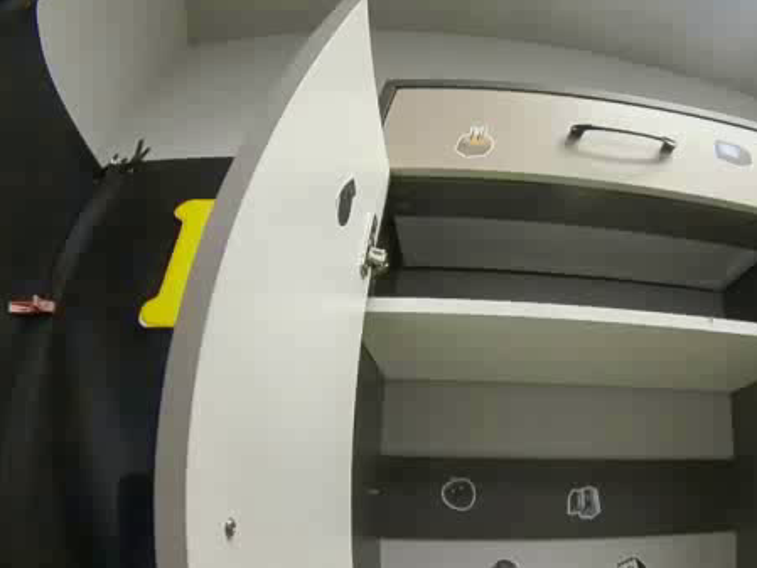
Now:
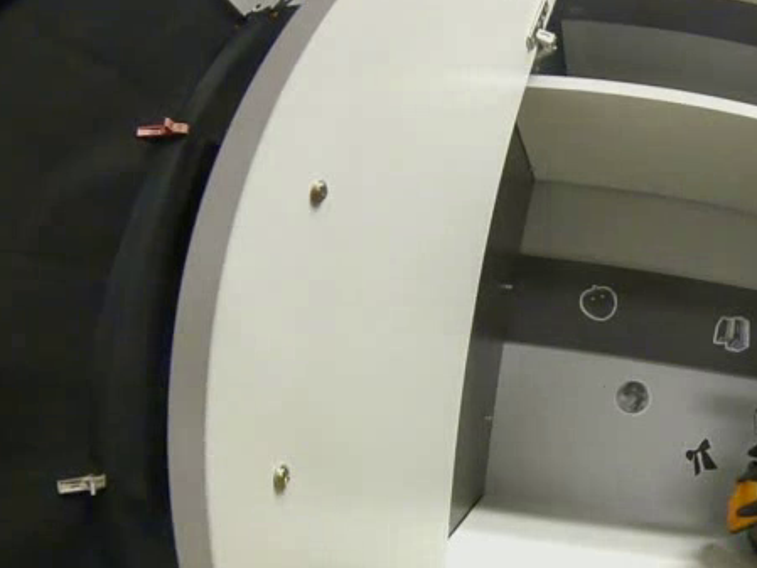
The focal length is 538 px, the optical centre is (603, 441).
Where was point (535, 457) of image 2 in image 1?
out of view
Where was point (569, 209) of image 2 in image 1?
[419, 407]
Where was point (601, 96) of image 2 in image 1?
[430, 315]
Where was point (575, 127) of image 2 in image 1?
[414, 335]
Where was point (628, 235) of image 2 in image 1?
[474, 424]
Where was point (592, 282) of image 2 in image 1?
[450, 475]
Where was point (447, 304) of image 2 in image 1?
[333, 543]
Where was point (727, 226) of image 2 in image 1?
[561, 402]
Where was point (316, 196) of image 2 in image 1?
[234, 519]
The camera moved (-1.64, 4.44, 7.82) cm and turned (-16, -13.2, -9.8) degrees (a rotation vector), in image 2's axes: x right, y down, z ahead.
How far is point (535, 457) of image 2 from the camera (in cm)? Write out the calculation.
Match in image 1: out of view, so can't triangulate
Depth ≈ 64.0 cm
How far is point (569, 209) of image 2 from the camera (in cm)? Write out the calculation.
Match in image 1: (419, 407)
Lens distortion: too large to triangulate
Depth ≈ 58.5 cm
